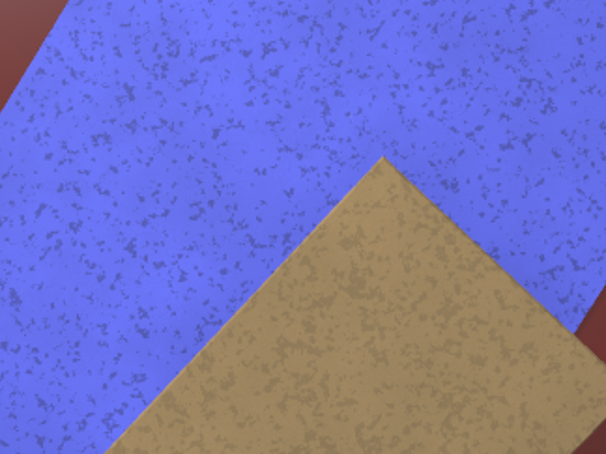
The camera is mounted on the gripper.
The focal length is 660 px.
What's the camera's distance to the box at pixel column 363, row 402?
Roughly 21.2 cm from the viewpoint.
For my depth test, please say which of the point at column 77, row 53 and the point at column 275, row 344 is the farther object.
The farther one is the point at column 77, row 53.
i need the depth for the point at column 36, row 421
It's roughly 32.3 cm from the lens.
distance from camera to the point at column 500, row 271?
Its depth is about 20.4 cm.
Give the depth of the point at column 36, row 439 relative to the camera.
The camera is 32.3 cm from the point at column 36, row 439.
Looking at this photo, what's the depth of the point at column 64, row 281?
32.0 cm from the camera.
